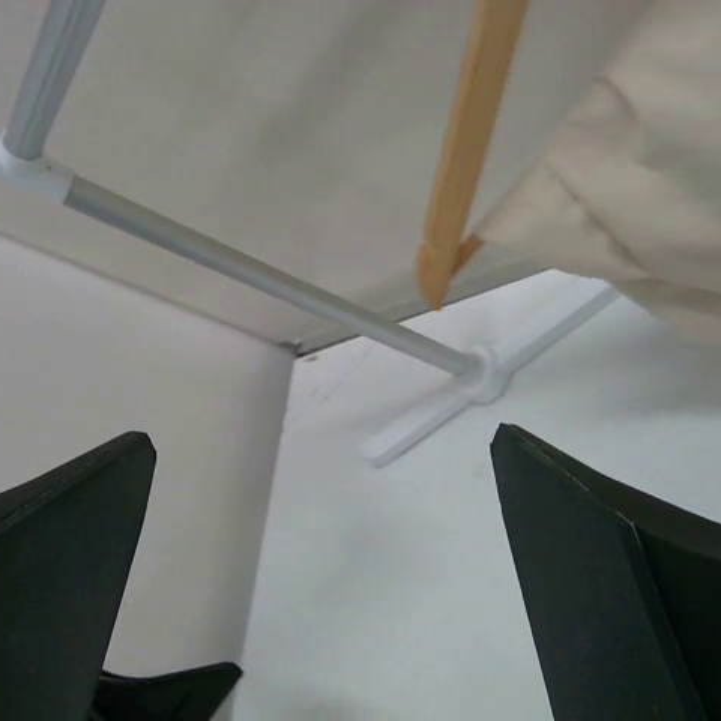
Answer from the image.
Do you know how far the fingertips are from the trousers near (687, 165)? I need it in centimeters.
23.6
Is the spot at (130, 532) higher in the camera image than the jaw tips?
no
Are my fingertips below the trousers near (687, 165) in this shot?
yes
